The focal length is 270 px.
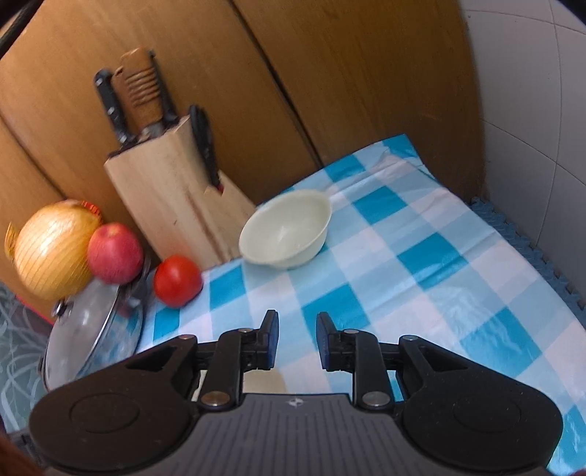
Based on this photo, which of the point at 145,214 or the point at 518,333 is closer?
the point at 518,333

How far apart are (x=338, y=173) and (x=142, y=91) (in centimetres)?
30.1

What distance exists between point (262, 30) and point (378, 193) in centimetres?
27.3

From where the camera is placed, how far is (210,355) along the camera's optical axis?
85 millimetres

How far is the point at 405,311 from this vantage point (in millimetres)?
225

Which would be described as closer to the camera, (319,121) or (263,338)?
(263,338)

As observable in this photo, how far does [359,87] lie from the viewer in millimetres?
350

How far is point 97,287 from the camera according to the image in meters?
0.328

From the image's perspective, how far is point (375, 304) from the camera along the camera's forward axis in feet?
0.799

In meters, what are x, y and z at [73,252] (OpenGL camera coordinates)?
(-0.306, 0.003, -0.284)

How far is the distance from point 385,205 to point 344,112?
0.550 feet

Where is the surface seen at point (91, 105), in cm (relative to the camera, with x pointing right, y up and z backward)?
(-28.6, 20.9, -25.8)

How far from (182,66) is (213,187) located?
0.179 m

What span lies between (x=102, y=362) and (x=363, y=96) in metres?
0.531

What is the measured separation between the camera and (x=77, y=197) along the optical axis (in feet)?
1.090

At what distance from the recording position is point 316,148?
40.3 centimetres

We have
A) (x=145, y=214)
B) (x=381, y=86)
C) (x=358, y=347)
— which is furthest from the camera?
(x=381, y=86)

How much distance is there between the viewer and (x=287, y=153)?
1.322 feet

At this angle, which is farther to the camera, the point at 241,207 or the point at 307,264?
the point at 241,207

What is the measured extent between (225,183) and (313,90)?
184 millimetres

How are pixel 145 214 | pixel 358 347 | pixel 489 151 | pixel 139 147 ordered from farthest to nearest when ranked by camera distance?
pixel 489 151 > pixel 145 214 > pixel 139 147 > pixel 358 347

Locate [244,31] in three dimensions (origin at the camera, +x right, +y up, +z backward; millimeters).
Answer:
(-67, 295, -267)

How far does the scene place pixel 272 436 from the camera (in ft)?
0.147
